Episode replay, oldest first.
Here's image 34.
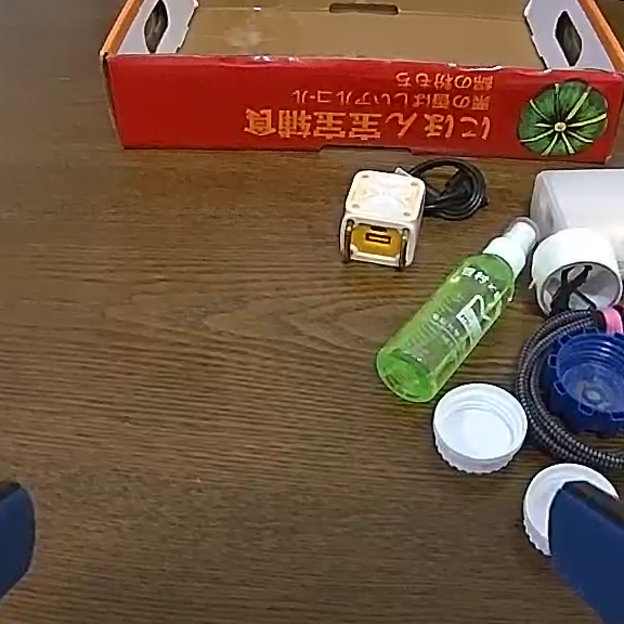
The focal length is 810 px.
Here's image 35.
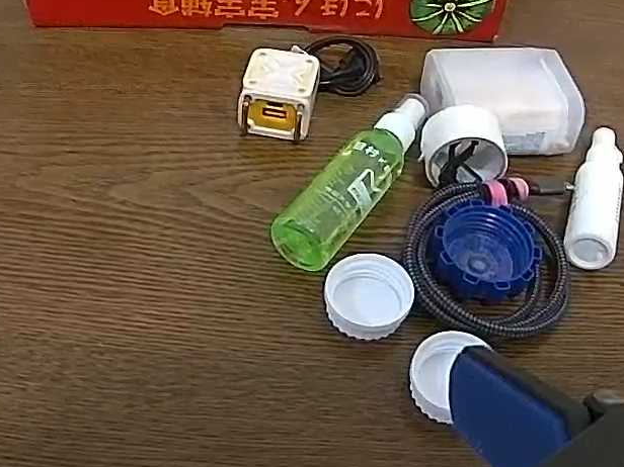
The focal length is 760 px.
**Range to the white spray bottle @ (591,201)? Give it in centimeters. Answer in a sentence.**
I'd say 36.1 cm.

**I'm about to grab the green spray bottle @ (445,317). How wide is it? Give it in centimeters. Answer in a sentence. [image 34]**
I'd estimate 3.2 cm.

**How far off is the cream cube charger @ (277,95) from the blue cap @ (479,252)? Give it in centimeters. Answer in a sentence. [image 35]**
I get 13.7 cm.

